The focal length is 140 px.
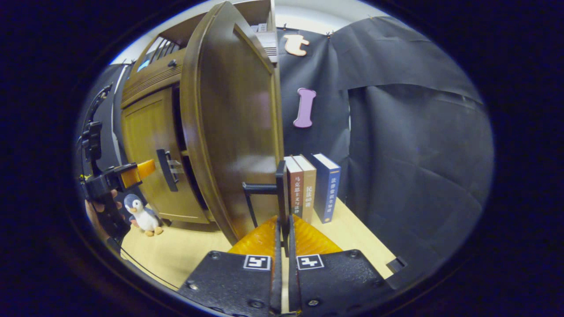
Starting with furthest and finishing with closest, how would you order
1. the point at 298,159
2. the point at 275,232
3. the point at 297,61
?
the point at 297,61 > the point at 298,159 > the point at 275,232

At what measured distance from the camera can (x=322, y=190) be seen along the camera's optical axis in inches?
18.70

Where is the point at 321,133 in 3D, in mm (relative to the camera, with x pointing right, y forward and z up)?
(285, 983, 237)

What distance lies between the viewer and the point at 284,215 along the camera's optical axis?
0.393 feet

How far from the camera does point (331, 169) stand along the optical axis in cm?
40.3

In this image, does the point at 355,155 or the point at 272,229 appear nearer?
the point at 272,229

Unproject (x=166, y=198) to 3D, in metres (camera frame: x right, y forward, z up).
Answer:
(-0.410, 0.352, -0.147)

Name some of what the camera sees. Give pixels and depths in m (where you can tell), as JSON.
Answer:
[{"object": "wall", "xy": [409, 154]}, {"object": "worktop", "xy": [185, 251], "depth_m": 0.340}, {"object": "penguin toy", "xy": [141, 216]}]

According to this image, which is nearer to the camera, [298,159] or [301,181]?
[301,181]

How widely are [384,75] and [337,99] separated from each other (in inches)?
19.42

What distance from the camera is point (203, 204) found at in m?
0.412

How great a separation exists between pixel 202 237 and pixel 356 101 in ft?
3.926

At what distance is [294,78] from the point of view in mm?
819

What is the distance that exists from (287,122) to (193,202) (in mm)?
797

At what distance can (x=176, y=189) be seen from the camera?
12.04 inches

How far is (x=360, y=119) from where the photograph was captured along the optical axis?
0.760m

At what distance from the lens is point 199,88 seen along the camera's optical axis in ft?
0.238

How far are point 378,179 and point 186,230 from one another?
1.031 metres
